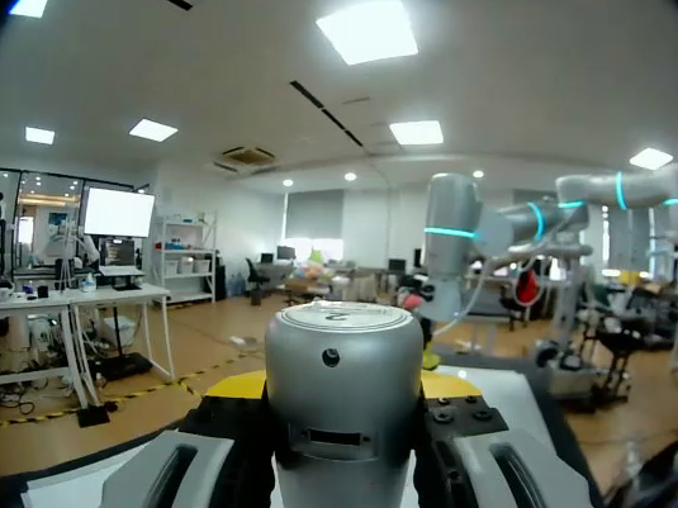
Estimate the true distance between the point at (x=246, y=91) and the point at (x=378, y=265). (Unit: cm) roughly 373.3 cm
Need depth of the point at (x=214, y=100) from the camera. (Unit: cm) Depth: 232.6 cm.
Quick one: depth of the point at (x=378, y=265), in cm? Somewhere near 501.3 cm.
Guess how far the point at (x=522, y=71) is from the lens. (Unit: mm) Around 1481 mm.
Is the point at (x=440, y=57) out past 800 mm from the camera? yes
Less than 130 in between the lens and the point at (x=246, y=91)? yes
